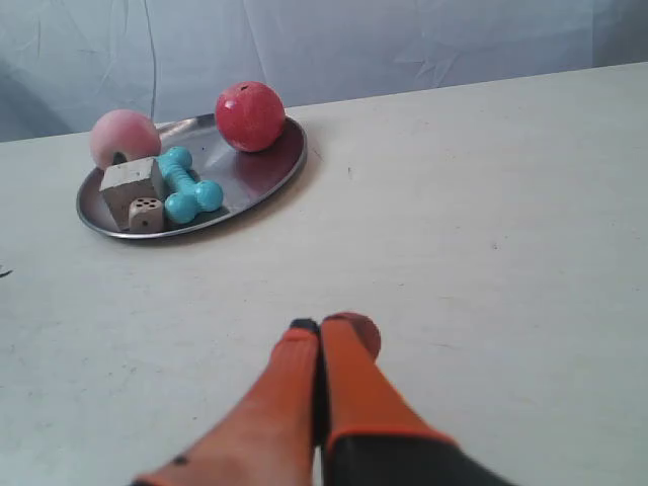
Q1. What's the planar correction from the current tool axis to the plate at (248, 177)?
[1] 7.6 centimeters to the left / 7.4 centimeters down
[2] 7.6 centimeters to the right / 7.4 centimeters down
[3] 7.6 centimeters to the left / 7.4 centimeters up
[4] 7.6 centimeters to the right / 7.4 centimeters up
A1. [1]

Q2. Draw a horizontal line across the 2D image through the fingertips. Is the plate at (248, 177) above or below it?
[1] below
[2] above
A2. [2]

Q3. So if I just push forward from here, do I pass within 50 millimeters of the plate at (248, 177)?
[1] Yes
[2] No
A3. [2]

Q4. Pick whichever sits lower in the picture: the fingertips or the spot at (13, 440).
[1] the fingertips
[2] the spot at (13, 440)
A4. [2]

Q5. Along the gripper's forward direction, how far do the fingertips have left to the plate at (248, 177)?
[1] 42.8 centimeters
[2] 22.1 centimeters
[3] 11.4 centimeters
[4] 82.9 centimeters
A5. [1]

